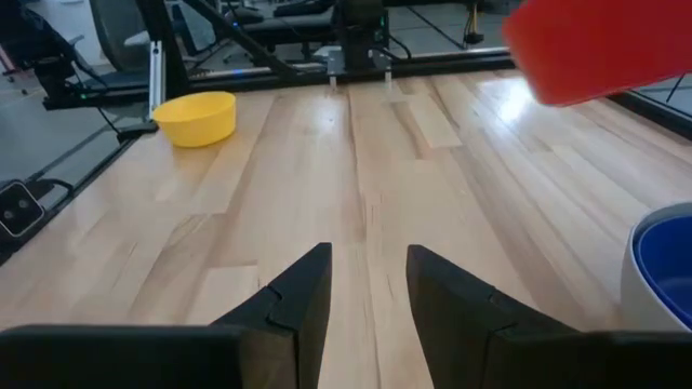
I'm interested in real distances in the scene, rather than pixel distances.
How long would a straight line from point column 187, row 148 to point column 303, row 281 be? 489 millimetres
In this picture, how far from the camera is point column 187, row 148? 506 millimetres
How much distance lies between point column 304, row 166 and point column 149, row 118, point to point? 367 millimetres
How far is point column 89, row 183 from me, looking through this camera? 444 millimetres
what depth is point column 149, row 118 at 620 millimetres
Give the 3D distance separating point column 37, row 68 and point column 429, row 265. 880 millimetres
the depth at point column 303, row 281? 76 millimetres
i need the depth for point column 37, row 68 666 millimetres
